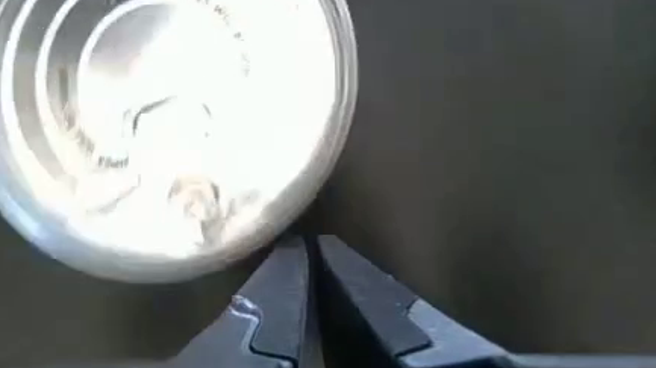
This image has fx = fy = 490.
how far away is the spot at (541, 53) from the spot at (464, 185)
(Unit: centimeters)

roughly 4.3 cm

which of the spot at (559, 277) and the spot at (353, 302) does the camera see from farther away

the spot at (559, 277)

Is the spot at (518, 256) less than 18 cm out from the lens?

yes

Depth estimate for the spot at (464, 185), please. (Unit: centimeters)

roughly 14.0 cm

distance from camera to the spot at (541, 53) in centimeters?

roughly 14.4 cm

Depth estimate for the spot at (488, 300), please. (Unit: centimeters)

roughly 13.7 cm

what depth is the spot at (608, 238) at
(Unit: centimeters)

roughly 13.9 cm

